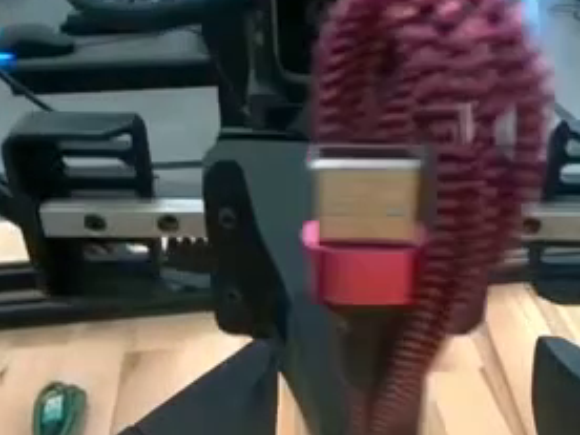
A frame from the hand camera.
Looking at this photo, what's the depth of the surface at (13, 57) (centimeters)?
About 100.7 cm
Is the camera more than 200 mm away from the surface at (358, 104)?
No
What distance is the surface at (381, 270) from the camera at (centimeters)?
About 10.8 cm
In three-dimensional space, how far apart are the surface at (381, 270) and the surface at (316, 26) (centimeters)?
About 9.5 cm
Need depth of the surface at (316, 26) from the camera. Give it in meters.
About 0.182 m
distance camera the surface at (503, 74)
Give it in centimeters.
About 9.6 cm
